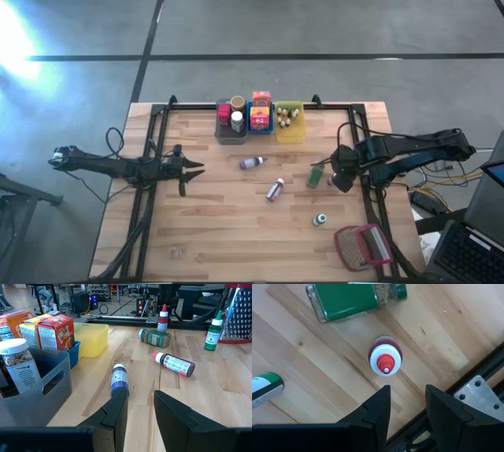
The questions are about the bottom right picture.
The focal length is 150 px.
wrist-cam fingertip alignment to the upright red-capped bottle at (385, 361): 0.9 in left / 0.2 in up
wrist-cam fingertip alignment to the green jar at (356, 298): 2.1 in left / 2.7 in up
